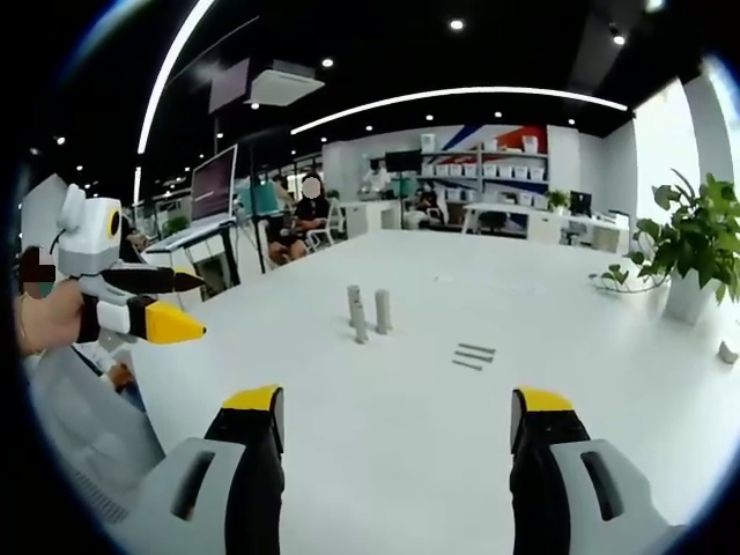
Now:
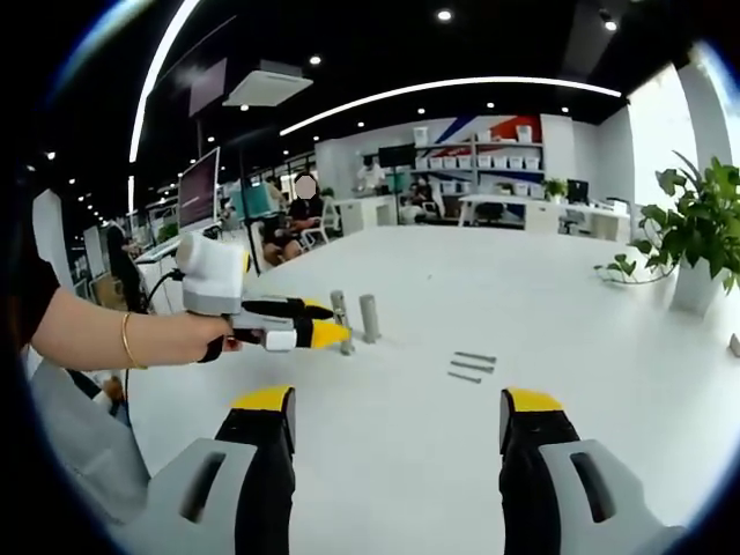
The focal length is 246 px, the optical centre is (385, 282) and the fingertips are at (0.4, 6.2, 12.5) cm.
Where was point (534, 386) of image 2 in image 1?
[540, 383]
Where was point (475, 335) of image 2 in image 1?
[477, 331]
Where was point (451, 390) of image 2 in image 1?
[455, 379]
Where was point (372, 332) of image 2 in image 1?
[385, 324]
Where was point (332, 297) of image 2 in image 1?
[349, 291]
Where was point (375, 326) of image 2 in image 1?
[387, 319]
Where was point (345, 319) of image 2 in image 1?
[361, 311]
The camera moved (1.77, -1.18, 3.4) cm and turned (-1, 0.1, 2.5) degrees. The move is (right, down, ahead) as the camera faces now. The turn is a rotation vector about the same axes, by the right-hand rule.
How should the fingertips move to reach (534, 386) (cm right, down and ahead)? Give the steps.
Match in image 1: (540, 383)
Lens distortion: too large to triangulate
Estimated depth: about 21.1 cm
Right of the camera: about 16.1 cm
Down from the camera: about 11.3 cm
Offset = (right, down, depth) - fingertips = (16.1, 11.3, 21.1) - (0.4, 6.2, 12.5) = (15.7, 5.1, 8.6) cm
Is that point where the fingertips would close? no
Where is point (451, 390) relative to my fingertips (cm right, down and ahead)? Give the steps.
Match in image 1: (455, 379)
Lens distortion: too large to triangulate
Estimated depth: about 23.1 cm
Right of the camera: about 6.9 cm
Down from the camera: about 11.3 cm
Offset = (right, down, depth) - fingertips = (6.9, 11.3, 23.1) - (0.4, 6.2, 12.5) = (6.5, 5.1, 10.6) cm
Is that point where the fingertips would close? no
